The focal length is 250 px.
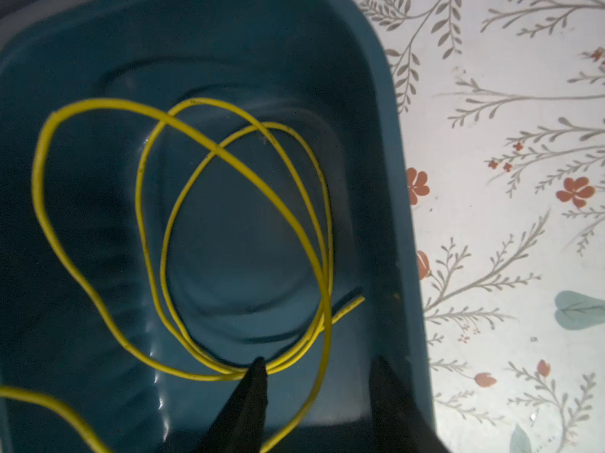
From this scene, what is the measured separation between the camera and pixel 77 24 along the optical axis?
97 mm

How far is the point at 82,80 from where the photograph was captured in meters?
0.12

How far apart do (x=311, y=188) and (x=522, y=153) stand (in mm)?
106

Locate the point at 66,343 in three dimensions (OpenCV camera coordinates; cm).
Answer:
(-11.9, 5.5, 13.7)

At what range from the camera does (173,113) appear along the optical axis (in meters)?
0.14

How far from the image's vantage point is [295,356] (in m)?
0.14

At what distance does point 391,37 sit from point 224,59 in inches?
3.37

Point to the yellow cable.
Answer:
(215, 149)

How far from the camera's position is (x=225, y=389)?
0.16 metres

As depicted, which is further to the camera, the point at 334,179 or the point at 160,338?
the point at 160,338

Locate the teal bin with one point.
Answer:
[390,164]

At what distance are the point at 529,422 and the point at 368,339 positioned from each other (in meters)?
0.09

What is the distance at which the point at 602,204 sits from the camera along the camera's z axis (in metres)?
0.11

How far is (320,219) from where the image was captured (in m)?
0.14

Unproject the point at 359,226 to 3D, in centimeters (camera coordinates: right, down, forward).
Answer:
(3.1, 0.0, 13.2)

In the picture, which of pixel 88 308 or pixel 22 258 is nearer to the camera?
pixel 22 258

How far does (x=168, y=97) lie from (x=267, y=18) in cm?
7.5

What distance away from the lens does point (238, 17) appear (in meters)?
0.09
